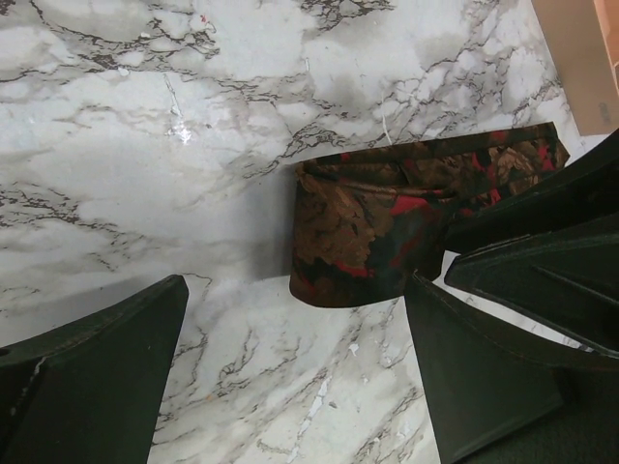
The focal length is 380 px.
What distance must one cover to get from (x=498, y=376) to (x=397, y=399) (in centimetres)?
21.5

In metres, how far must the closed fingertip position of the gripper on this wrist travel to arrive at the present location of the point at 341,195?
0.042

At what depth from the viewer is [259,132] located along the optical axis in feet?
0.602

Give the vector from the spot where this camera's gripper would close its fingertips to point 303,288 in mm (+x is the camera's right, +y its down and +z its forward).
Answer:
(2, 5, 26)

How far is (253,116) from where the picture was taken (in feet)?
0.593

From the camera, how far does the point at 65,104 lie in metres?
0.136

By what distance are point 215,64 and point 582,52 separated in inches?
13.70

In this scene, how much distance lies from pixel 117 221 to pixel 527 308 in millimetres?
182

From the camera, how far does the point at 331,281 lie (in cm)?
16.9

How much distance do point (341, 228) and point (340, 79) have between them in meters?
0.096

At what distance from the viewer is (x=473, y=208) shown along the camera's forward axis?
0.280 m

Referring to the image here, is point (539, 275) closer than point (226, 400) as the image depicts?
Yes

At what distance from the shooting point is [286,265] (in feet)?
0.661

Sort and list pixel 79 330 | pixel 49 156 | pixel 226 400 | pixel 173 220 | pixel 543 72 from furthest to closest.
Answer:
pixel 543 72 > pixel 226 400 > pixel 173 220 > pixel 49 156 > pixel 79 330

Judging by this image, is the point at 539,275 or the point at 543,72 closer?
the point at 539,275

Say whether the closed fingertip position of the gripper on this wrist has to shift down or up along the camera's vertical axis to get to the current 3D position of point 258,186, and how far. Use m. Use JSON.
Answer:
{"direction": "up", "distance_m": 0.044}

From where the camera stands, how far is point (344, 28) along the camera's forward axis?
208 millimetres

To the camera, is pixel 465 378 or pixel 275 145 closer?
pixel 465 378

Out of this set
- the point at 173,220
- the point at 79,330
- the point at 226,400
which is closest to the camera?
the point at 79,330

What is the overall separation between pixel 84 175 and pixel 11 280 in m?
0.045

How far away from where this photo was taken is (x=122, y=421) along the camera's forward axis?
99mm

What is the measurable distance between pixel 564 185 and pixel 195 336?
18.5cm

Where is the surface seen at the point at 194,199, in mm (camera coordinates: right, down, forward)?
(-52, -16, 168)

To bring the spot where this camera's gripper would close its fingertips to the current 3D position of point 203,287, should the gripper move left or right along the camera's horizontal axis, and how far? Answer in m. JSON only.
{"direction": "left", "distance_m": 0.044}

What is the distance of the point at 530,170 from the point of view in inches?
12.81

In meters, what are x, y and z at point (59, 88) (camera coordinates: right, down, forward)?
(-0.091, -0.053, 0.135)

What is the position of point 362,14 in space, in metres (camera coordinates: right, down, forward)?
(0.028, -0.127, 0.214)
